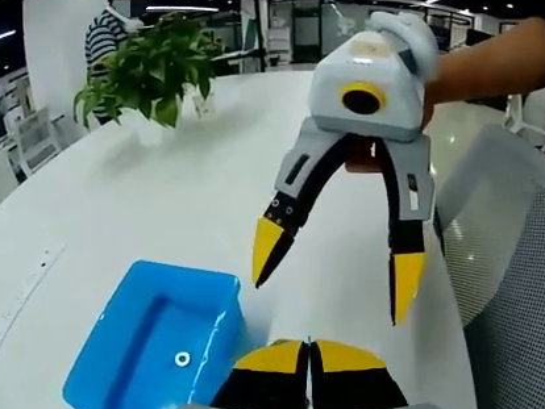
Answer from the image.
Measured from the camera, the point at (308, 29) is 544.2 centimetres away.
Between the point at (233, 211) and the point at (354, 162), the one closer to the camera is the point at (354, 162).
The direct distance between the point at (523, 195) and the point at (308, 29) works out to 659.4 centimetres.
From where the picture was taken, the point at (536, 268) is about 17.3 centimetres away.
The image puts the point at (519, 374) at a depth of 13.5 centimetres.
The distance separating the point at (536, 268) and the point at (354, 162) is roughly 21.5 centimetres.
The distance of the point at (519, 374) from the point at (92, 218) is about 64.0 centimetres.
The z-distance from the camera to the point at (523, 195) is 21.9 centimetres.
